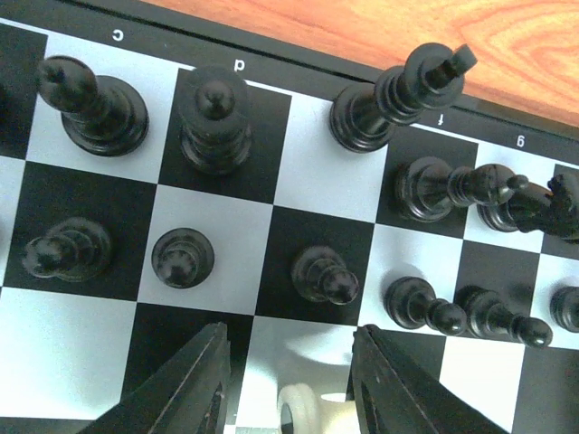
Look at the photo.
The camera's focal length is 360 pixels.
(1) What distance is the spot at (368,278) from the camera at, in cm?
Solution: 11 cm
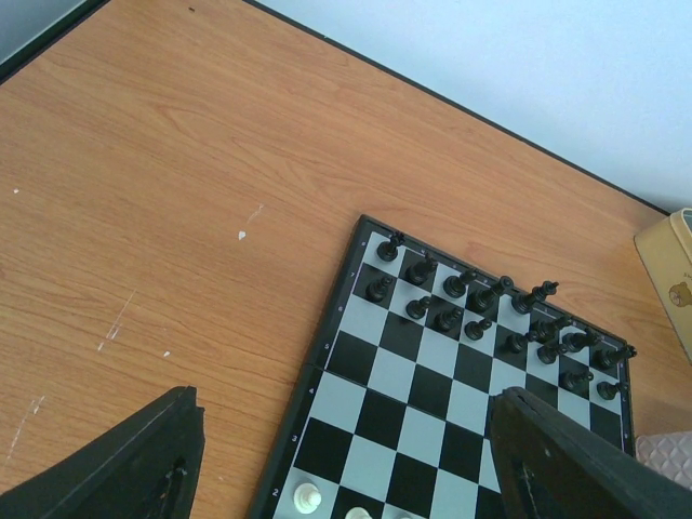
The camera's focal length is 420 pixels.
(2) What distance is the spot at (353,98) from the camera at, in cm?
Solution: 46 cm
